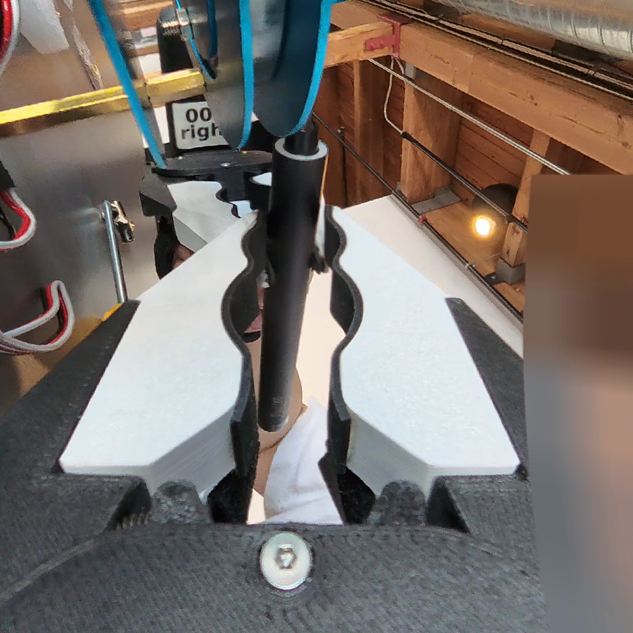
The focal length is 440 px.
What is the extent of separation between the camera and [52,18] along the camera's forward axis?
18.5 centimetres

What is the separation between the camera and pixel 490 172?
329.3 centimetres

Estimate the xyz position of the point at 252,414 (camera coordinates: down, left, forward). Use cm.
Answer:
(1.7, 1.2, 8.5)

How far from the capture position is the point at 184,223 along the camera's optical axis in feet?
0.616

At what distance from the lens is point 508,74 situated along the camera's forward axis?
207.3 cm

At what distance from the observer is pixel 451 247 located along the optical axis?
3173mm

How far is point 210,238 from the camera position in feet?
0.583

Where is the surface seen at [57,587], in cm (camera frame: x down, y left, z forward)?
(2.9, 2.9, 5.3)

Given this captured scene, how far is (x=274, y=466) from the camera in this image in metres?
0.376

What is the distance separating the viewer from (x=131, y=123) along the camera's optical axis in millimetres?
531

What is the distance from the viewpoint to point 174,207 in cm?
19.6

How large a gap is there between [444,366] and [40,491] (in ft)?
0.218

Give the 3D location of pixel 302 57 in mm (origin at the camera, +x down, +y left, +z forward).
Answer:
(-45, 3, 70)
